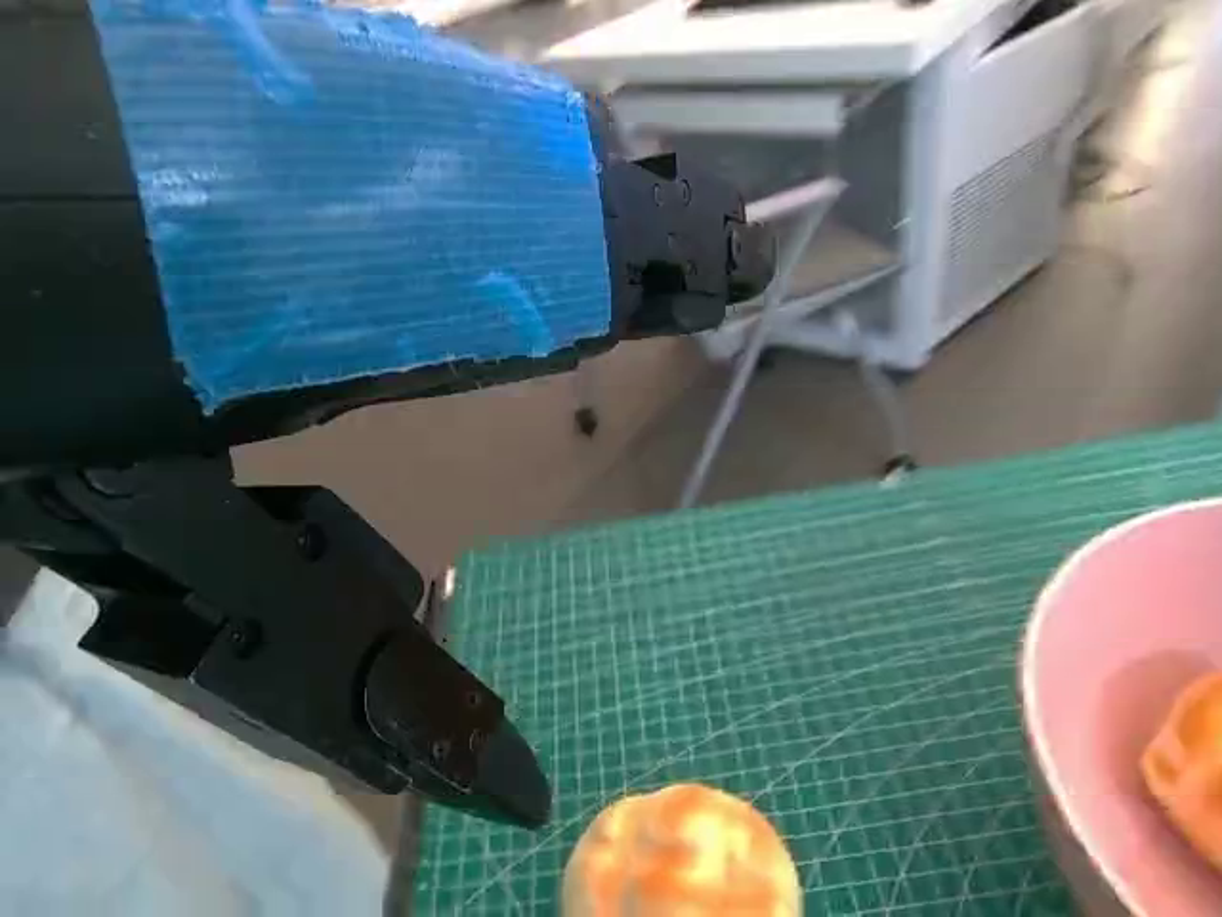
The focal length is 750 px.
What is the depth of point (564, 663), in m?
0.361
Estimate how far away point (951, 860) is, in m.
0.264
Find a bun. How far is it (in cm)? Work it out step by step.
Pixel: (682, 862)
Endpoints: (573, 850), (787, 850)
Apparent span = 787 - 573 = 214 px
Actual span ≈ 7.3 cm
Distance from the camera = focal length · actual span / apparent span = 750 · 7.3 / 214 = 25.6 cm
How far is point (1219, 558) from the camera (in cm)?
25.4
